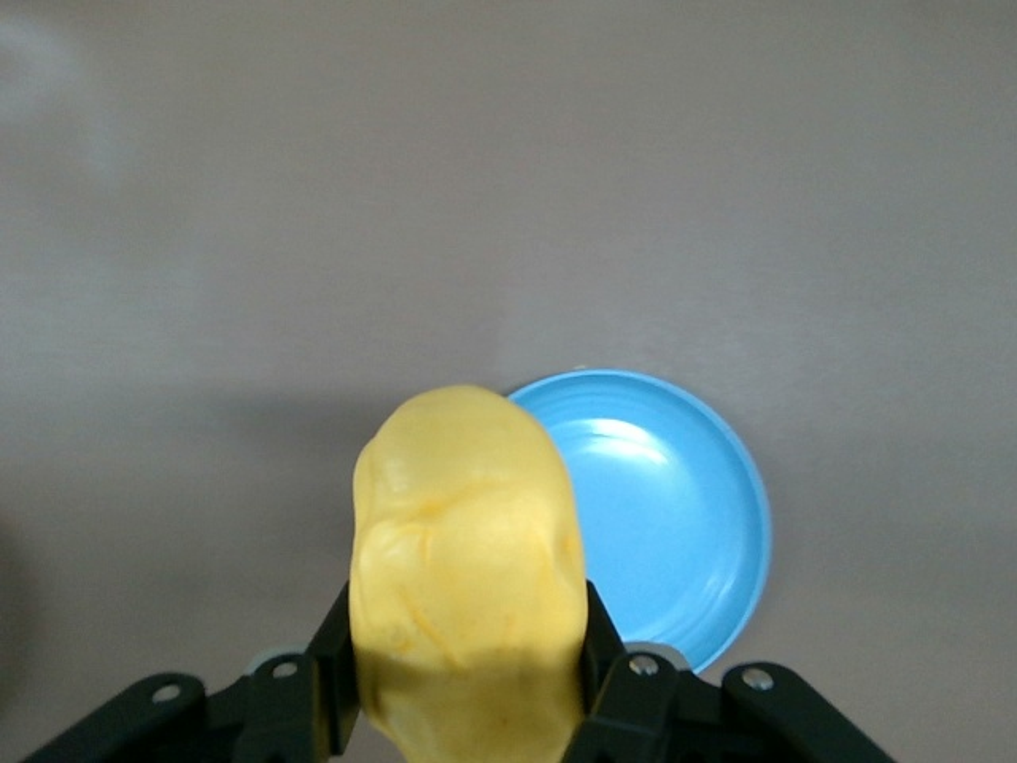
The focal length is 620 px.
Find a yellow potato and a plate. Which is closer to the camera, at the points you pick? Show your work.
Yellow potato: pixel (467, 576), depth ≈ 11.4 cm
Plate: pixel (672, 507), depth ≈ 37.5 cm
Comparison: 11.4 < 37.5
Answer: yellow potato
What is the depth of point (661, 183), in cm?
38.2
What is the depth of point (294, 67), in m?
0.396
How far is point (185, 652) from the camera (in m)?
0.398
